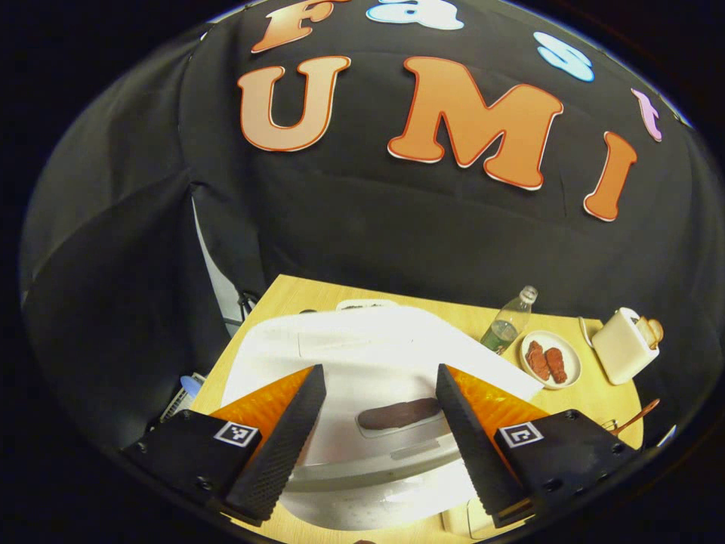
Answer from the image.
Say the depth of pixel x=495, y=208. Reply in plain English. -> Somewhere near 46.6 cm.
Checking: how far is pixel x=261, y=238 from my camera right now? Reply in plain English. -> Looks like 71.1 cm.
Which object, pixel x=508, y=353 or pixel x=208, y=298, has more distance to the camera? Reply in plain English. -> Pixel x=208, y=298 is more distant.
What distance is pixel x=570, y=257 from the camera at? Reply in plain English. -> Close to 47.9 cm.
